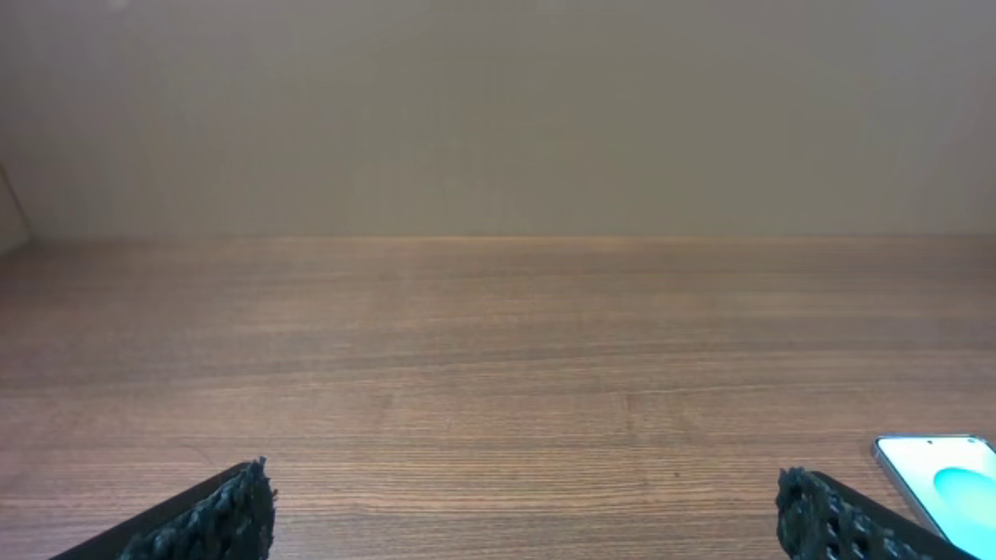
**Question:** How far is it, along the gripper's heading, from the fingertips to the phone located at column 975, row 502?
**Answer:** 14.9 cm.

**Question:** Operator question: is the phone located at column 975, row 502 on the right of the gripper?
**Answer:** Yes.

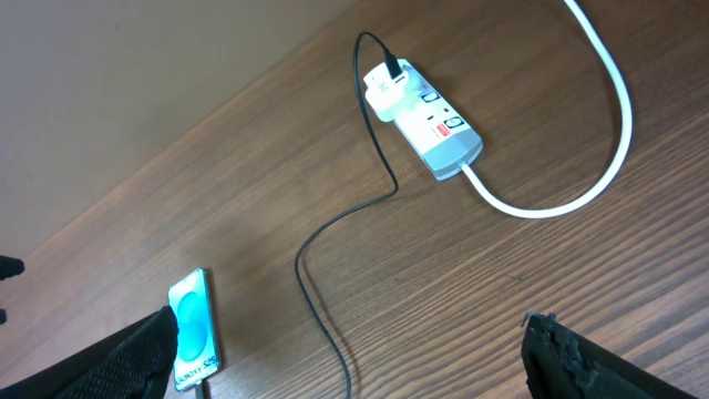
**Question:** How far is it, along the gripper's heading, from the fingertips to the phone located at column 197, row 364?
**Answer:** 23.8 cm.

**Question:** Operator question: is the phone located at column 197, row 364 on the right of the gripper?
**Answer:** No.

